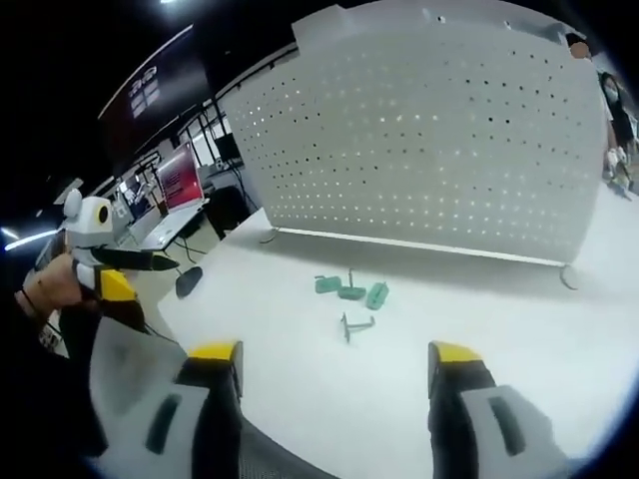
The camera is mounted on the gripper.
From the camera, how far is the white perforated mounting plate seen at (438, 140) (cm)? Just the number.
23.7
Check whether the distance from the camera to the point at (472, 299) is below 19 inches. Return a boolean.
True
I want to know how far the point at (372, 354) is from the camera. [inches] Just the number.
9.3
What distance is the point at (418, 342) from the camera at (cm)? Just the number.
23.0
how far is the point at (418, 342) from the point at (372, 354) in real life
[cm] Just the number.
6.0
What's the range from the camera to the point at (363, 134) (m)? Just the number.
0.286
